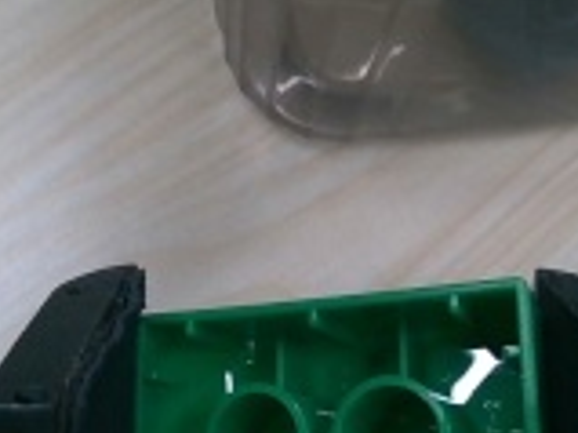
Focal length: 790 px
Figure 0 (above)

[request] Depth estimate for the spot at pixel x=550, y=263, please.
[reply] roughly 18.8 cm
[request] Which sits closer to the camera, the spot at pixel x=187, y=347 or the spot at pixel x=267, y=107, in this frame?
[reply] the spot at pixel x=187, y=347
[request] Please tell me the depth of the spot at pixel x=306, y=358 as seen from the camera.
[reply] roughly 9.2 cm
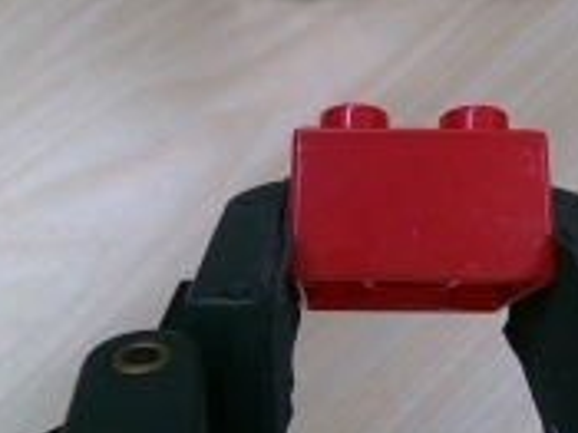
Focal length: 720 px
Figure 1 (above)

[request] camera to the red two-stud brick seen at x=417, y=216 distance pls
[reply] roughly 9.0 cm
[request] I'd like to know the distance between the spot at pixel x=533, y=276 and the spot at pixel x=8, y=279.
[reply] roughly 14.4 cm
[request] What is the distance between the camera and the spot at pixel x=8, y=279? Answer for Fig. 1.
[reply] roughly 18.9 cm
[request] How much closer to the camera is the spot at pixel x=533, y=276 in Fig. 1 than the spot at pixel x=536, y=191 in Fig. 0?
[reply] 10.9 cm
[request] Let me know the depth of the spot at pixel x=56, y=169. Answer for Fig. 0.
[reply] roughly 18.4 cm
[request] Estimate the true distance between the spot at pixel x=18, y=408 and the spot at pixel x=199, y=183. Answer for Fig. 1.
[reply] roughly 7.1 cm
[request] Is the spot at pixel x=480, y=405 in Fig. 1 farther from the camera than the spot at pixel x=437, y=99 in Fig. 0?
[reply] no
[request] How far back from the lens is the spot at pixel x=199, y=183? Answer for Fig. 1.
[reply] roughly 19.6 cm
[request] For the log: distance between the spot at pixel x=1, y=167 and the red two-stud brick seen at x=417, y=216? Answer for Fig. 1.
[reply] roughly 14.4 cm
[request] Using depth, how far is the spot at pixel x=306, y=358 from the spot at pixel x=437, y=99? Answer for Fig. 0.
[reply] roughly 12.4 cm
